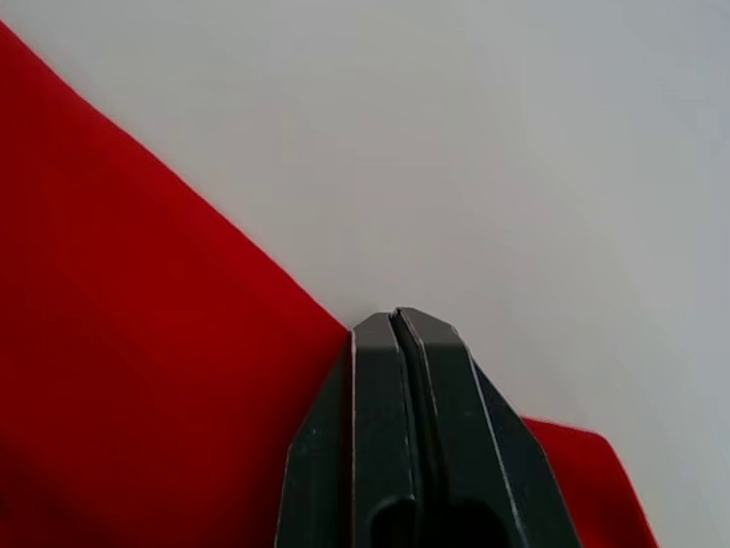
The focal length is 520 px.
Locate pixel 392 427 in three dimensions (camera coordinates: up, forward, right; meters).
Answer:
(-0.018, 0.061, 0.003)

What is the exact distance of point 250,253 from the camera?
97 mm

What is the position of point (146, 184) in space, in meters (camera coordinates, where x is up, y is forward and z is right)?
(0.017, 0.098, -0.041)

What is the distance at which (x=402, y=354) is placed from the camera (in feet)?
0.24

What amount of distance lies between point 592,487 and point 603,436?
1.0 centimetres

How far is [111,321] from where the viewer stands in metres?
0.08

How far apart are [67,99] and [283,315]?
0.06 metres

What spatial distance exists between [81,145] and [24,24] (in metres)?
0.03

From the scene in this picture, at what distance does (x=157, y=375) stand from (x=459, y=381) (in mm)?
46

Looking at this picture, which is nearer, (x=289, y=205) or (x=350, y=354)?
(x=350, y=354)

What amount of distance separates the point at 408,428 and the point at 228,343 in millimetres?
39

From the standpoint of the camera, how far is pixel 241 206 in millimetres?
98

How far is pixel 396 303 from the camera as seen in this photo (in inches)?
3.93

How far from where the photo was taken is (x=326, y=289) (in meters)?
0.10

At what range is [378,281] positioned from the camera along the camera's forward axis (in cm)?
10.0

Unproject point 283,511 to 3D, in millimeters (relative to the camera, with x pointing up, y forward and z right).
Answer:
(-25, 54, -9)

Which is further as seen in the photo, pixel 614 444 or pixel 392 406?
pixel 614 444

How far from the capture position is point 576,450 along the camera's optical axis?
3.64 inches

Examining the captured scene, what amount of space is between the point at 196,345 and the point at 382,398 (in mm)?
37

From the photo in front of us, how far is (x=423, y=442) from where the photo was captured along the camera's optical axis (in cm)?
6.1

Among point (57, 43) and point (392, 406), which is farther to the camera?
point (57, 43)
